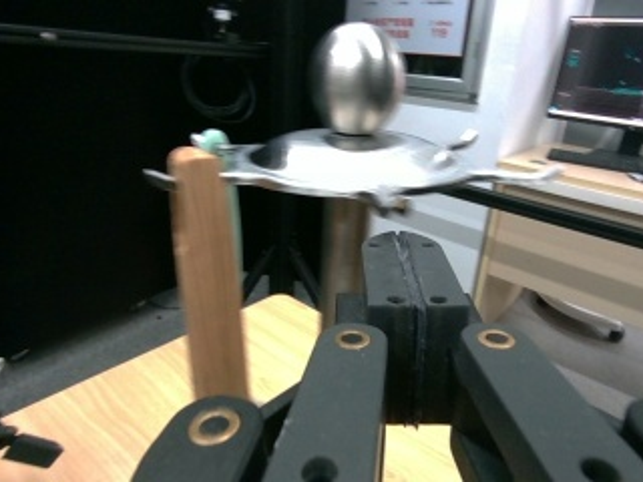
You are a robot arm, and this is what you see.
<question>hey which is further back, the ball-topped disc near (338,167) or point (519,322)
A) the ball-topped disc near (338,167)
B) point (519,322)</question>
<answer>B) point (519,322)</answer>
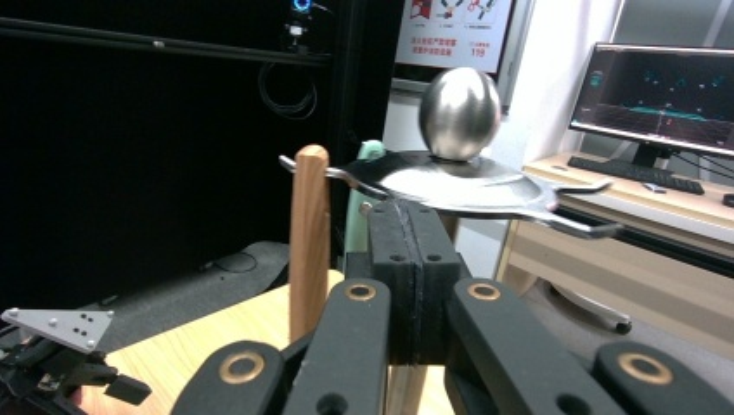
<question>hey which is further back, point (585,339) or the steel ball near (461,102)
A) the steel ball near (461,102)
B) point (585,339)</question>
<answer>B) point (585,339)</answer>
